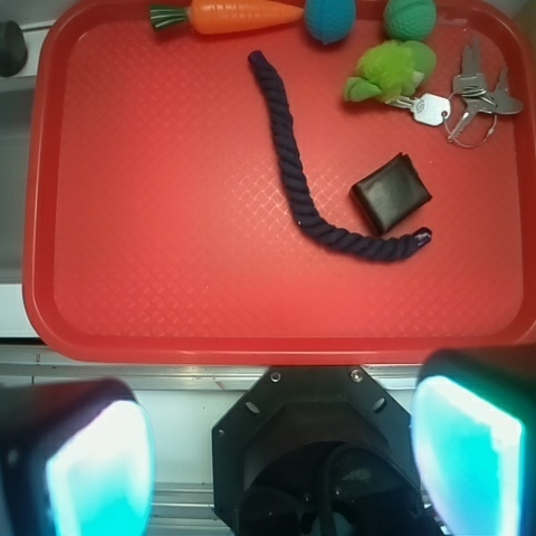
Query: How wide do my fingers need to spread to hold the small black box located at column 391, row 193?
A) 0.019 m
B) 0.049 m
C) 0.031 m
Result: B
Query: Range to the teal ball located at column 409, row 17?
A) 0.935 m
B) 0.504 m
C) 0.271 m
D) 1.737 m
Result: C
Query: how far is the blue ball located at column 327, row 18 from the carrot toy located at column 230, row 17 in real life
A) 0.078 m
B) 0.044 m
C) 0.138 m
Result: A
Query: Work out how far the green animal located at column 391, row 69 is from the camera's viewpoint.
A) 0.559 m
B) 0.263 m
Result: B
